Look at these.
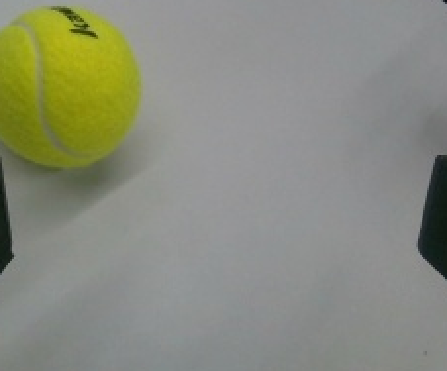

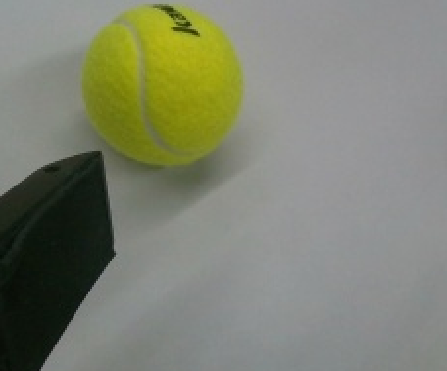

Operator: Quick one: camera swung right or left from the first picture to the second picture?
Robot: left
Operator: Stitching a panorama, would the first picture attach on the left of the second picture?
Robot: no
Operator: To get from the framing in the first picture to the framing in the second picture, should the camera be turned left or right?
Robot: left
